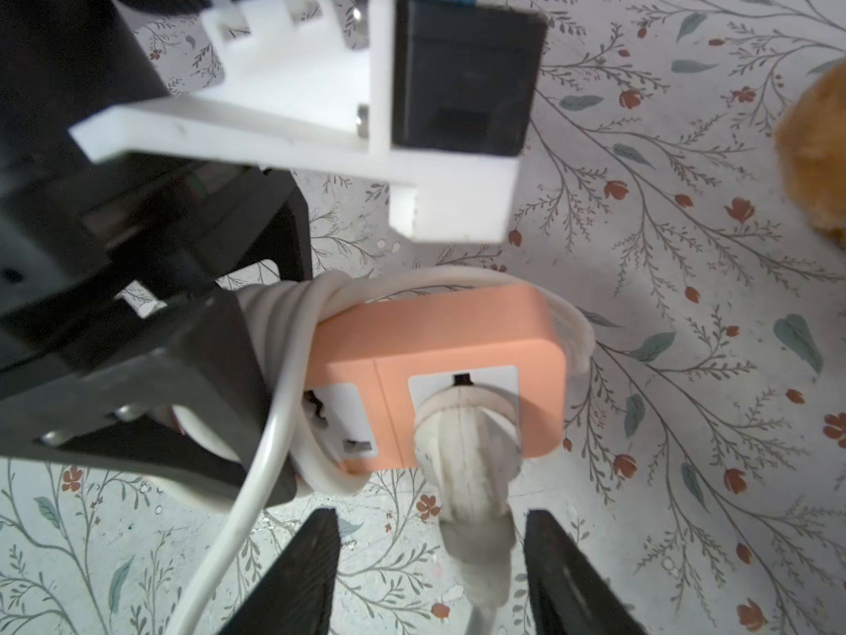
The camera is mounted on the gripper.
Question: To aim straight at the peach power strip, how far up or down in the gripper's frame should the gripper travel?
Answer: 1.3in up

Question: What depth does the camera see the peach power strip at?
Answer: roughly 4.3in

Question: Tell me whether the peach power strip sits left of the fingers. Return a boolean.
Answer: true

